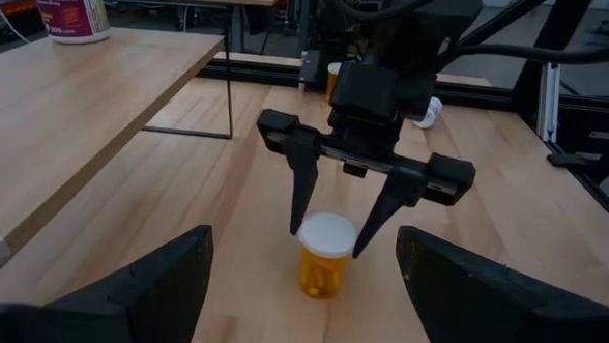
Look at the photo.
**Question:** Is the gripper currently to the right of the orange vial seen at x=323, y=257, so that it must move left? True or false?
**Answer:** false

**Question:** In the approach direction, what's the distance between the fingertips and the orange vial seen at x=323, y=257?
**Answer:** Around 13 cm forward.

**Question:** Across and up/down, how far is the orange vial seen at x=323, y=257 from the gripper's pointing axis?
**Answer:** It's 2 cm right and 9 cm down in the gripper's frame.

